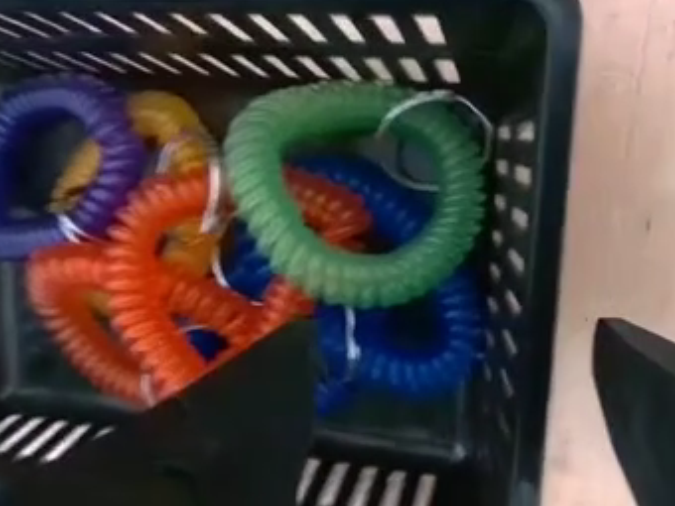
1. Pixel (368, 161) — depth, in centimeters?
14.0 centimeters.
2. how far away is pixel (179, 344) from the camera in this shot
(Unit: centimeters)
14.1 centimeters.
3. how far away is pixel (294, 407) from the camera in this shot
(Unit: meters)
0.093 meters.
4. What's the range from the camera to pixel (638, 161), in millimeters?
132 millimeters.
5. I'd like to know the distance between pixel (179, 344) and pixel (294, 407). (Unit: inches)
2.2 inches.
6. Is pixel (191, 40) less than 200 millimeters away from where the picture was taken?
Yep.
